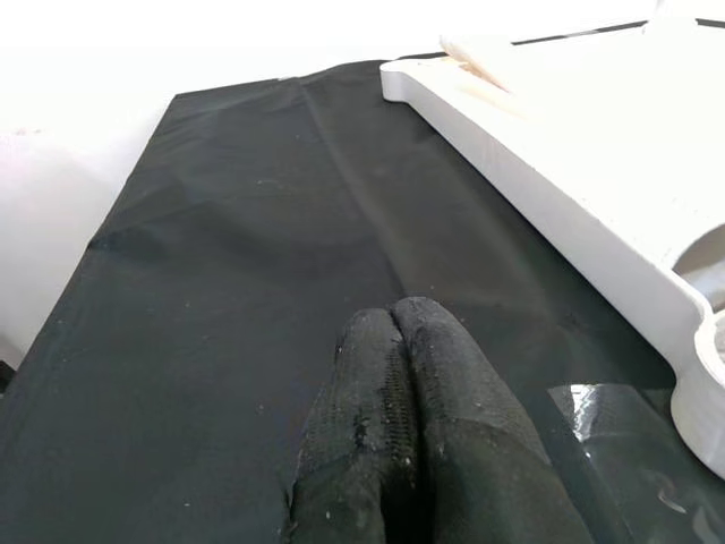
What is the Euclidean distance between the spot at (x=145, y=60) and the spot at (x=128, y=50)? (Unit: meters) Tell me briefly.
I get 0.024 metres.
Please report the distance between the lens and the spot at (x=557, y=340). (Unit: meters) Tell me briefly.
Approximately 0.210 metres.
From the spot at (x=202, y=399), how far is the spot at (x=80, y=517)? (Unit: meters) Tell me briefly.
They're about 0.062 metres apart.
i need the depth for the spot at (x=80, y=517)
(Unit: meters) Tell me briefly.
About 0.174 metres from the camera.
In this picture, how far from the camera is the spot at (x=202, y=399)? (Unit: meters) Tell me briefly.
Depth: 0.214 metres.
